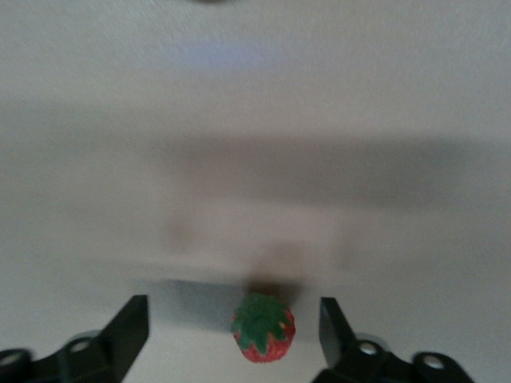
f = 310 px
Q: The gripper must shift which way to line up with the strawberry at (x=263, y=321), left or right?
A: Right.
